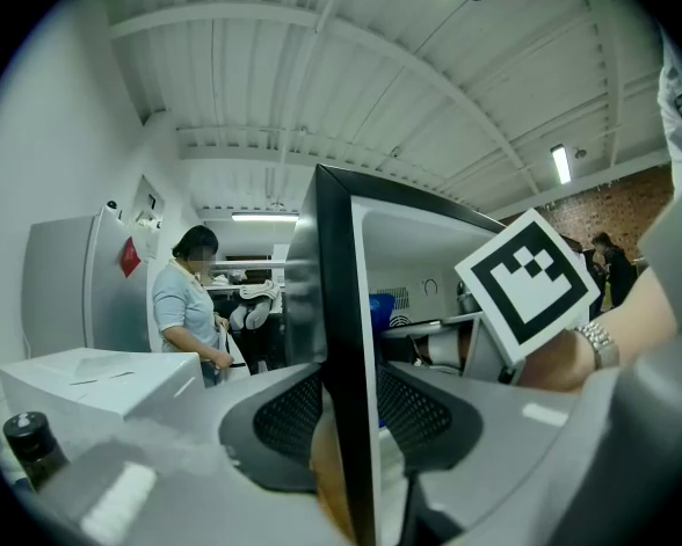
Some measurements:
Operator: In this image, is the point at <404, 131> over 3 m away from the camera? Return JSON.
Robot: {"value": false}
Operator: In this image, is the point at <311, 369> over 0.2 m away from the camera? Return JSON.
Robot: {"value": false}
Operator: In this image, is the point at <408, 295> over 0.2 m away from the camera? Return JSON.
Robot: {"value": true}
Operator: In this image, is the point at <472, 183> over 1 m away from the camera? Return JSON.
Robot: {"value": true}
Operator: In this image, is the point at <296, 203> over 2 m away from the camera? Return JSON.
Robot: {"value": true}
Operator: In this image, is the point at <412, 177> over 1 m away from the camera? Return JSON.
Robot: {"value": true}
